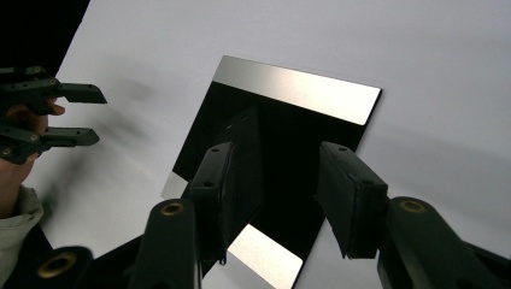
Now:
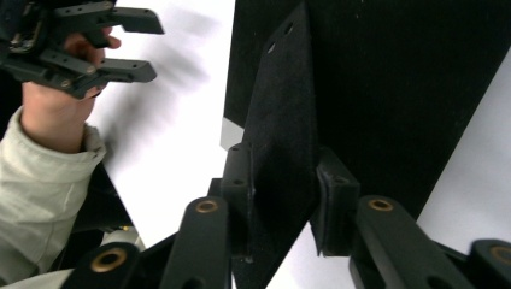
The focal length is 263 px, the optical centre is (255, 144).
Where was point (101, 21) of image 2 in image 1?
[46, 93]
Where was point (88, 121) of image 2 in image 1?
[25, 182]
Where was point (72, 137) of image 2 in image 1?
[6, 201]
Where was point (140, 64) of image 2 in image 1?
[84, 131]
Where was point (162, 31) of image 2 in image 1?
[105, 102]
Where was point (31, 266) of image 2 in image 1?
out of view
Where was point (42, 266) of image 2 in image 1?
out of view
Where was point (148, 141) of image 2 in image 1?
[92, 197]
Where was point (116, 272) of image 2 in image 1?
on the gripper
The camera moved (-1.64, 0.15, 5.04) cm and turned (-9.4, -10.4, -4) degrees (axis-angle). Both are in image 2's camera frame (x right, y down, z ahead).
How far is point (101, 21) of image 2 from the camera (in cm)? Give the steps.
Same point in image 1: (46, 93)
Lens distortion: small
With the camera's turn undone = (46, 93) rotated by (9.4, 10.4, 4) degrees = (112, 43)
Parallax in y = 43 - 21 = 22 px
Pixels from centre = 43 - 144 = -101 px
Depth = (focal length * move down - pixels from centre * move ahead) / parallax = (263 * 0.15 - (-101) * 5.04) / 22 = (39.45 - (-509.04)) / 22 = 548.49 / 22 = 24.9 cm
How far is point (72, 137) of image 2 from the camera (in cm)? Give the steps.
Same point in image 1: (6, 201)
Lens distortion: small
With the camera's turn undone = (6, 201) rotated by (9.4, 10.4, 4) degrees = (85, 139)
Parallax in x = 85 - 72 = 13 px
Pixels from centre = 85 - 255 = -170 px
Depth = (focal length * move right - pixels from centre * move ahead) / parallax = (263 * (-1.64) - (-170) * 5.04) / 13 = (-431.32 - (-856.8)) / 13 = 425.48 / 13 = 32.7 cm
